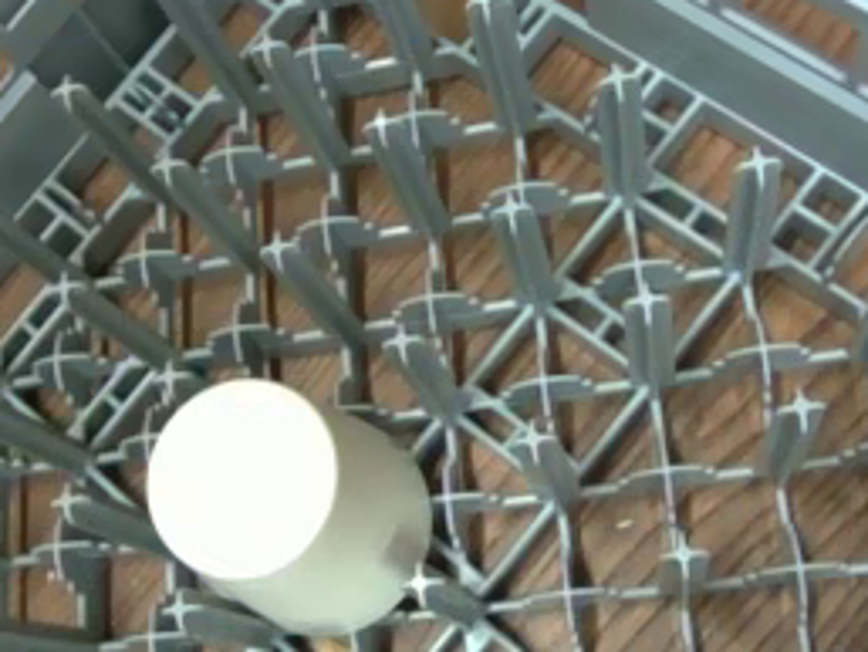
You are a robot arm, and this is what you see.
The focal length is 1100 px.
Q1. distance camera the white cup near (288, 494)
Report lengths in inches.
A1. 11.9

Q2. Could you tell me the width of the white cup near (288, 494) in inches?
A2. 2.4

